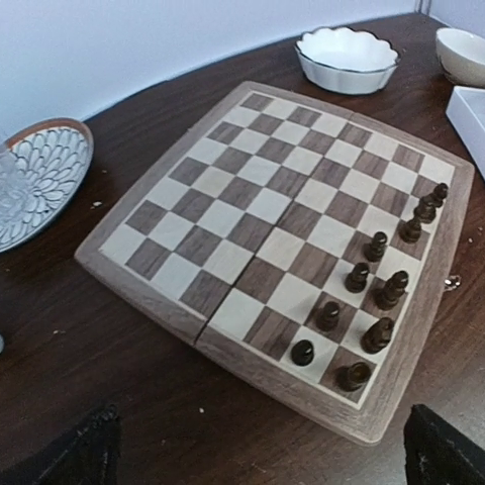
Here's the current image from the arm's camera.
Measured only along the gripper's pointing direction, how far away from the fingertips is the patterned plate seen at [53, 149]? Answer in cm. 32.7 cm
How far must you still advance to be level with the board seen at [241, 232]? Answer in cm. 19.2 cm
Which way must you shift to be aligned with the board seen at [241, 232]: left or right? left
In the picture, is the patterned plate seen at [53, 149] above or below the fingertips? above
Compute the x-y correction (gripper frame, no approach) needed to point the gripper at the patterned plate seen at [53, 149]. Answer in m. 0.274 m left, 0.056 m up
